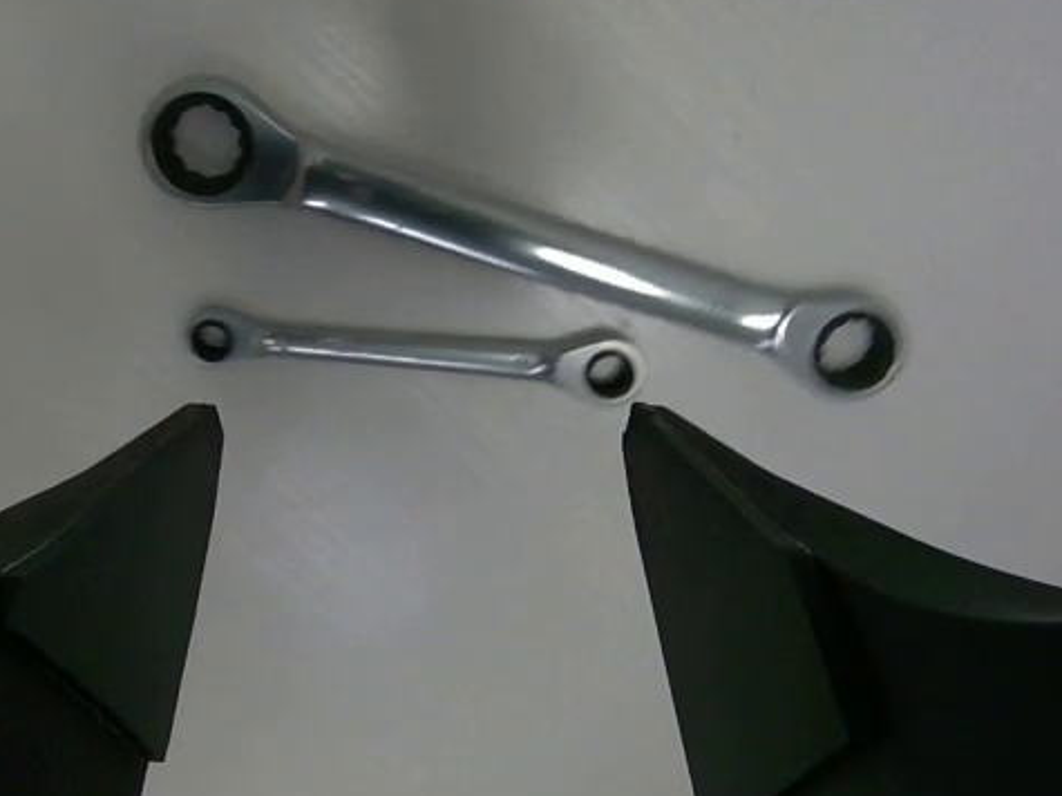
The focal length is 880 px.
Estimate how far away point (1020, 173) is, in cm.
25.2
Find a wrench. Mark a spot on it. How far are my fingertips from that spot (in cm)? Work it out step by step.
Where the fingertips would meet: pixel (420, 429), depth: about 14.9 cm
Wrench: pixel (835, 336), depth: about 26.3 cm
Ahead = object depth - fingertip depth = 26.3 - 14.9 = 11.4 cm
Right of the fingertips: about 12.2 cm
Down from the fingertips: about -1.1 cm
Total distance = sqrt(ahead^2 + right^2 + down^2) = sqrt(11.4^2 + 12.2^2 + (-1.1)^2) = 16.7 cm
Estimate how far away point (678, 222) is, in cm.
25.5
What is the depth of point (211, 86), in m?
0.240
